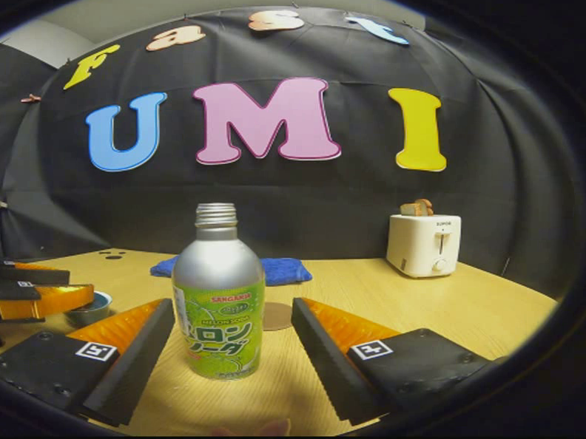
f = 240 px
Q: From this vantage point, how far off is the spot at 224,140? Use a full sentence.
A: The distance from the camera to the spot at 224,140 is 22.1 inches.
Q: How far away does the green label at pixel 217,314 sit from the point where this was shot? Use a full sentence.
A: The camera's distance to the green label at pixel 217,314 comes out to 5.7 inches.
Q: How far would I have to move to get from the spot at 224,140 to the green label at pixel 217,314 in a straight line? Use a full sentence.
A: The actual distance between the spot at 224,140 and the green label at pixel 217,314 is close to 21.0 inches.
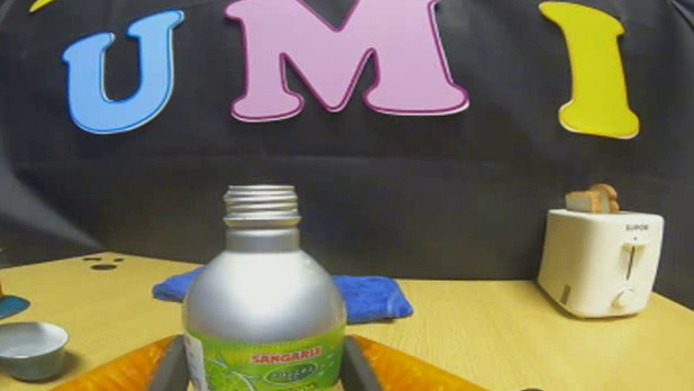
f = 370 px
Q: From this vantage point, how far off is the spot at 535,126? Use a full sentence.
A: The distance from the camera to the spot at 535,126 is 20.3 inches.
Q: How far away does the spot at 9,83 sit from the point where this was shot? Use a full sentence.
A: The camera's distance to the spot at 9,83 comes out to 21.6 inches.
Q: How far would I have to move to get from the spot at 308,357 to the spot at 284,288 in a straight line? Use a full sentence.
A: The actual distance between the spot at 308,357 and the spot at 284,288 is close to 1.2 inches.
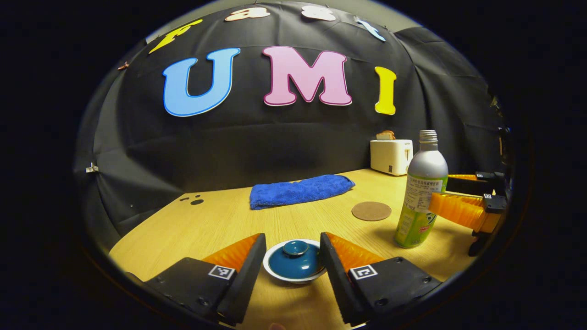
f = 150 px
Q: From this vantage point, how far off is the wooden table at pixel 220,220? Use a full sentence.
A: The distance from the camera to the wooden table at pixel 220,220 is 12.0 inches.
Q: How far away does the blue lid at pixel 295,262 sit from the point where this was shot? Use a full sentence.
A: The camera's distance to the blue lid at pixel 295,262 comes out to 4.4 inches.
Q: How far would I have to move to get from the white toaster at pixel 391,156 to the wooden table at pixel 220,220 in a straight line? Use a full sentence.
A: The actual distance between the white toaster at pixel 391,156 and the wooden table at pixel 220,220 is close to 24.4 inches.
